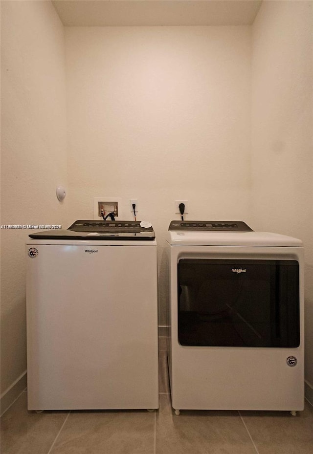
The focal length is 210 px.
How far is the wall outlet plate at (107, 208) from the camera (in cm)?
162.9
